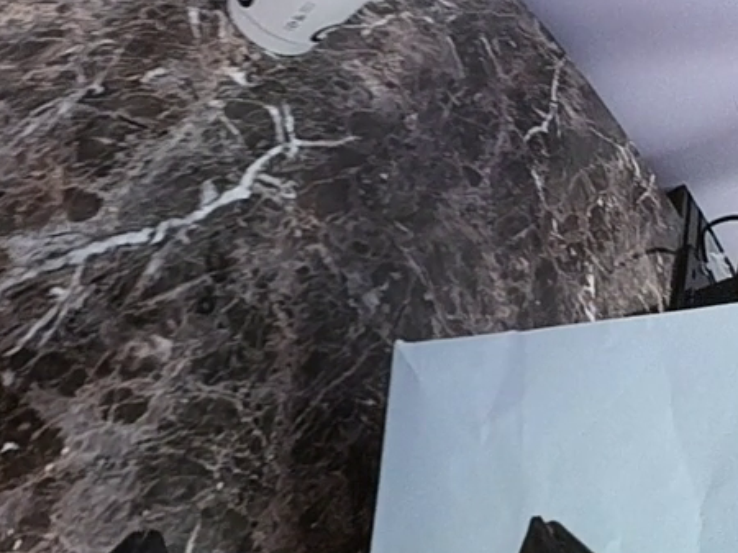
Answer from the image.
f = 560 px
the point at column 730, row 232 observed depth	66.1 centimeters
the point at column 363, row 163 z distance from camera	31.2 centimeters
viewer distance to the point at column 692, row 519	10.3 centimeters
the point at column 163, row 25 range from camera	26.1 centimeters
estimated depth of the point at column 706, row 550	9.8 centimeters
the point at column 243, row 374 depth estimate	23.1 centimeters
